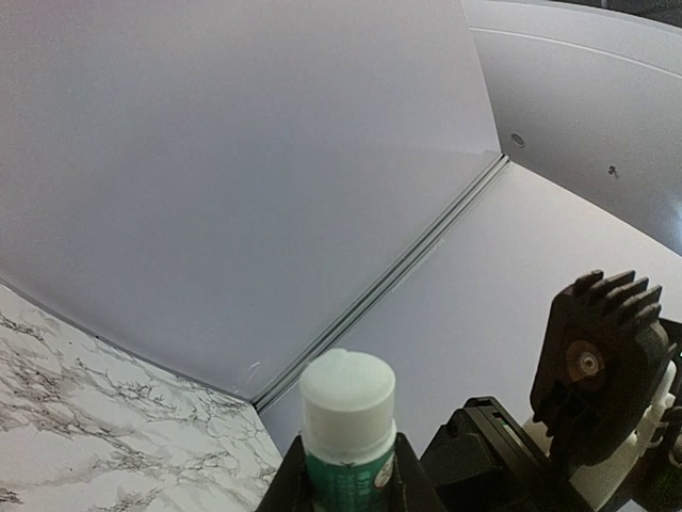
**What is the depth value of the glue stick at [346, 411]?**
0.061 m.

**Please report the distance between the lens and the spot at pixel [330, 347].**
0.885 m.

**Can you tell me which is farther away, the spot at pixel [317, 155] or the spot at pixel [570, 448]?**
The spot at pixel [317, 155].

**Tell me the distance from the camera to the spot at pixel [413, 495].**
0.063 m.

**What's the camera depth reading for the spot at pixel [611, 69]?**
1.279 m.

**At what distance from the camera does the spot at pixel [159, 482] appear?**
0.369 m.

